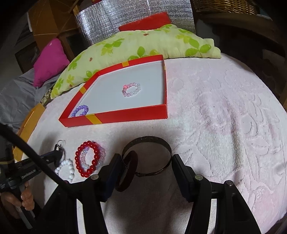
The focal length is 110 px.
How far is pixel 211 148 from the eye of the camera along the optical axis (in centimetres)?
13.1

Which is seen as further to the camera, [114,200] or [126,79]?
[126,79]

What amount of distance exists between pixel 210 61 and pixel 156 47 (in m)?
0.210

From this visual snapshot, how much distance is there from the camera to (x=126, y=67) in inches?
14.10

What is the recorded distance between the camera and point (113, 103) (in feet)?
0.778

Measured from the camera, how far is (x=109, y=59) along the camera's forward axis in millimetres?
364

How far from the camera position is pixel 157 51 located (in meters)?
0.331

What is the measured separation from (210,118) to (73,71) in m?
0.573

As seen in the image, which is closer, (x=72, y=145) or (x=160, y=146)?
(x=160, y=146)

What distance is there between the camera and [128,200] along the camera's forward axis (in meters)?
0.115

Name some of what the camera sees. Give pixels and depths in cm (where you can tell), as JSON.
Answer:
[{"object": "red bead bracelet", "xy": [88, 158]}, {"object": "magenta cushion", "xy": [48, 61]}, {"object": "dark brown ring", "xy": [128, 171]}, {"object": "dark metal bangle", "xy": [148, 140]}, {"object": "red tray", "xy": [125, 117], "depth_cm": 18.6}, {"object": "green leaf-print pillow", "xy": [136, 45], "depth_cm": 33.0}]

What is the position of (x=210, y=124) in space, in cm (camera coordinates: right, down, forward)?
(10.4, -0.4, 15.4)

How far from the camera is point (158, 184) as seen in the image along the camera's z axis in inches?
4.74

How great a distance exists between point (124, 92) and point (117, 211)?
23.2cm

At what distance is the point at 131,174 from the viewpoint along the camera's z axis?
12.0cm

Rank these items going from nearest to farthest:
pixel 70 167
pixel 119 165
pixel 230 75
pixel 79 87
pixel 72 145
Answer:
pixel 119 165 → pixel 70 167 → pixel 72 145 → pixel 230 75 → pixel 79 87

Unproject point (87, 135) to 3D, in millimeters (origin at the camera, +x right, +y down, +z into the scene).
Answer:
(-118, 17, 201)

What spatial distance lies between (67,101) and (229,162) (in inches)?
20.31
